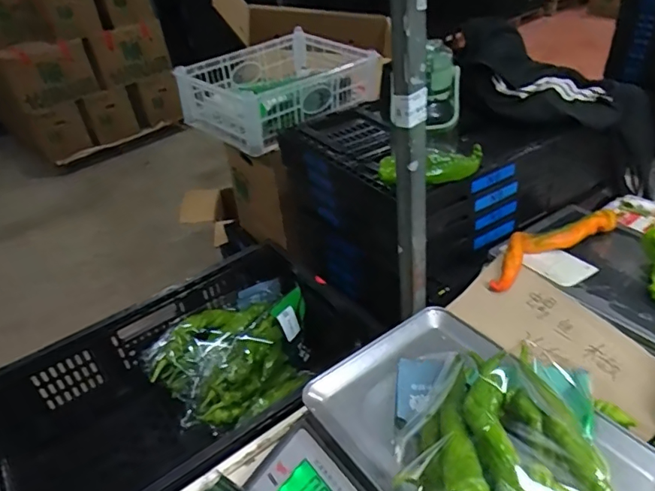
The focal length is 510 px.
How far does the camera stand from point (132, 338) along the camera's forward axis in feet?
3.139

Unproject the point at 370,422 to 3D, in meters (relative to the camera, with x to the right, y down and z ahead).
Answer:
(0.049, 0.200, 0.571)

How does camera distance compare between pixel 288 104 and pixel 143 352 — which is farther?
pixel 288 104

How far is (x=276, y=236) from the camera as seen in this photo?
1312mm

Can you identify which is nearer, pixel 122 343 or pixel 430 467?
pixel 430 467

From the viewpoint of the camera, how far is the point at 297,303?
1019 mm

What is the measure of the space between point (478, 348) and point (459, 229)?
0.780 ft

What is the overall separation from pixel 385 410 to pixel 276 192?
27.75 inches

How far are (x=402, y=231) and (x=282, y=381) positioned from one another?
42.5 centimetres

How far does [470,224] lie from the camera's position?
2.753 feet

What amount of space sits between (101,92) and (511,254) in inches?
94.96

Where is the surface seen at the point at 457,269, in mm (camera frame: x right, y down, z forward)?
(228, 43, 883)

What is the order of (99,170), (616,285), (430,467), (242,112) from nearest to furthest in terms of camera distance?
(430,467) < (616,285) < (242,112) < (99,170)

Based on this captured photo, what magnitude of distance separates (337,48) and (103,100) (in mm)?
1708

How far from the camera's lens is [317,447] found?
0.577 m

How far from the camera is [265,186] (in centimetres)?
120.5

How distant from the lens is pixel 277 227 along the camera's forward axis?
4.233 feet

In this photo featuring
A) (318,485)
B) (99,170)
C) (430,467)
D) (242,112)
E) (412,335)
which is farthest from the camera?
(99,170)

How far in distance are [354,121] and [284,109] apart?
154 millimetres

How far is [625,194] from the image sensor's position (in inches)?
41.92

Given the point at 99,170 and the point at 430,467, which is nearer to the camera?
the point at 430,467

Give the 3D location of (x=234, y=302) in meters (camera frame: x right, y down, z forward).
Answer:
(-0.193, 0.118, 1.051)

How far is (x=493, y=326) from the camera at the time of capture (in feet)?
2.477
